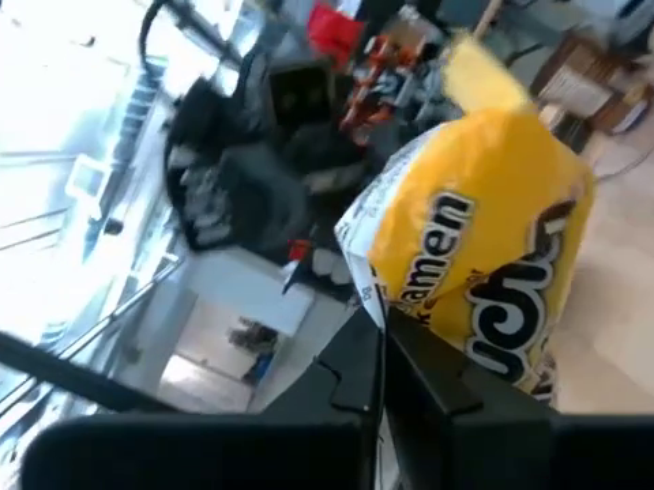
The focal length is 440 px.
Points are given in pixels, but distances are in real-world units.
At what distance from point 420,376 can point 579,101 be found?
51.8 centimetres

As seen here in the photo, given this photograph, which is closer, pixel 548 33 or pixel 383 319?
pixel 383 319

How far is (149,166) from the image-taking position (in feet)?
13.684

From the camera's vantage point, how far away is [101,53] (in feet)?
10.933

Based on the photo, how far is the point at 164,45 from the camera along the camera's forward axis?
350.9cm

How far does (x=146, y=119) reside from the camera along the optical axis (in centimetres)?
398.8

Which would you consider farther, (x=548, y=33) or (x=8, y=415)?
(x=8, y=415)

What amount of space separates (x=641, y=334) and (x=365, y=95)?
6.199ft

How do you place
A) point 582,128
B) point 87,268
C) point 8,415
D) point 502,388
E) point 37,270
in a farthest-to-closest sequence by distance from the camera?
1. point 87,268
2. point 37,270
3. point 8,415
4. point 582,128
5. point 502,388

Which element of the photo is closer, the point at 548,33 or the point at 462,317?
the point at 462,317

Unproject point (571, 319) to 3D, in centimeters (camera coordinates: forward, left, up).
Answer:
(43.9, -24.8, -7.5)

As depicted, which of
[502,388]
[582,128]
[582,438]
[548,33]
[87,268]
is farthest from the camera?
[87,268]

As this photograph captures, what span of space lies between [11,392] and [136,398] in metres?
3.557

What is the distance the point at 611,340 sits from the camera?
381 mm

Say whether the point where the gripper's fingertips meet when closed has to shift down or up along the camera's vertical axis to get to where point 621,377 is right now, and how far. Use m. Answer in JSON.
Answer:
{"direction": "down", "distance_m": 0.090}

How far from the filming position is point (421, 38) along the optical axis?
207.8 centimetres

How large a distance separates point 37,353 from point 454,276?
0.715 m

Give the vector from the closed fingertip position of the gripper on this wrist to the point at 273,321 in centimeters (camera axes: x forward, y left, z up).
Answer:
(455.9, 57.9, -79.6)

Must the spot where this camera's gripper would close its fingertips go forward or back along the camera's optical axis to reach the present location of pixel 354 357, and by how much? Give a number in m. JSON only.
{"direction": "back", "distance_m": 0.034}

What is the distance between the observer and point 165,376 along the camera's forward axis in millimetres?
4487

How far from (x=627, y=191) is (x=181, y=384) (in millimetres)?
4672

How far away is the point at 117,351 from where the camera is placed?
4444 mm

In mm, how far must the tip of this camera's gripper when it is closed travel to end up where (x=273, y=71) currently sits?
214

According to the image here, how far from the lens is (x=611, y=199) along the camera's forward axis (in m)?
0.466

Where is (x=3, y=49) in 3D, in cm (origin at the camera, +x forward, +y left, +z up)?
(258.6, 189.6, 114.6)

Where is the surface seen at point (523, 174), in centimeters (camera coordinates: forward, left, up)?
(9.7, -4.4, 1.6)
